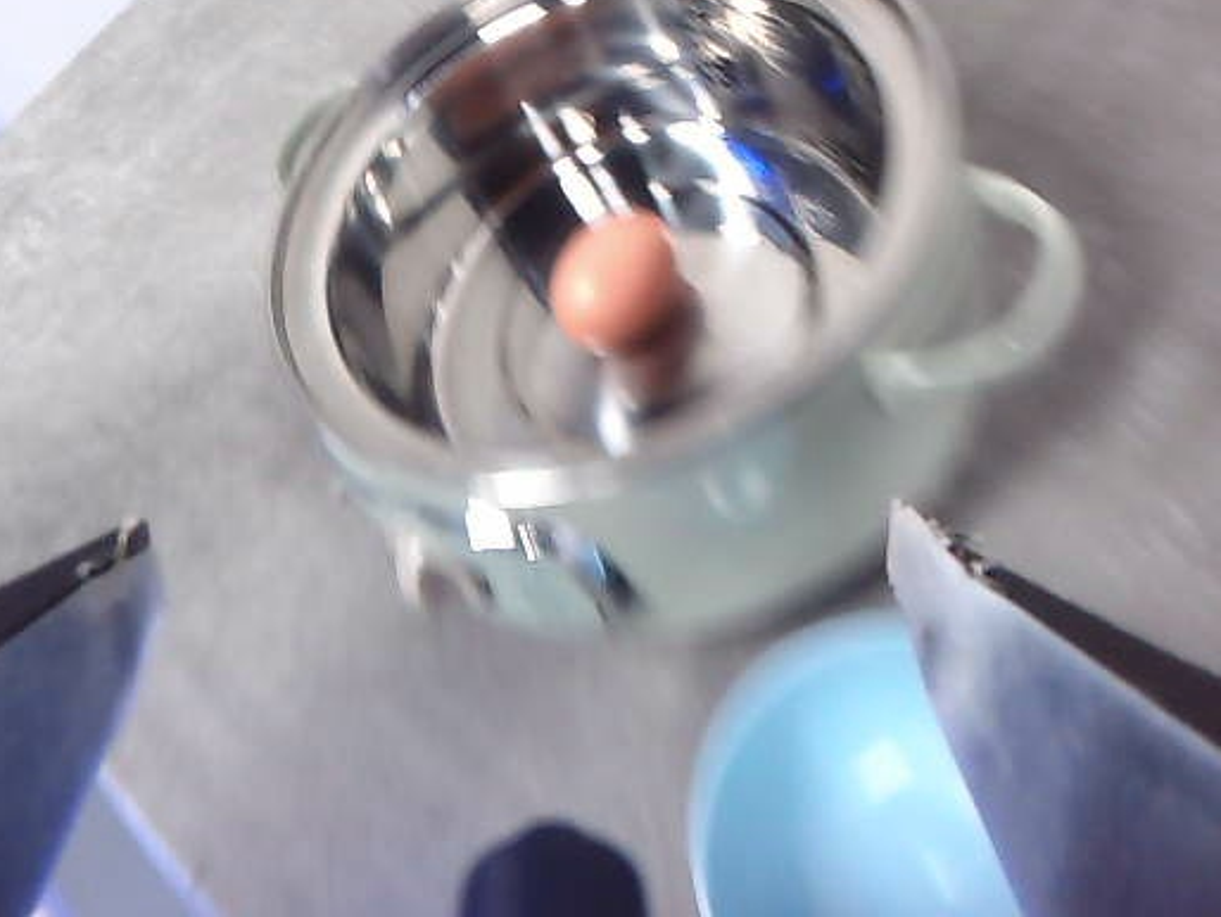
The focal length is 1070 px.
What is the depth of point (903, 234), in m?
0.292
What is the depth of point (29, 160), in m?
0.750
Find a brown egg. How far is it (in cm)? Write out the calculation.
Position in the image: (616, 281)
Endpoints: (551, 306), (675, 267)
Size in the image = sqrt((675 - 551)**2 + (306 - 267)**2) = 130 px
Physical size ~ 4.9 cm
Depth = focal length * physical size / size in the image = 1070 * 4.9 / 130 = 40.3 cm
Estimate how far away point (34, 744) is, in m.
0.099
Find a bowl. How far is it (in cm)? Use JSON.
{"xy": [832, 804], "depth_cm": 33.6}
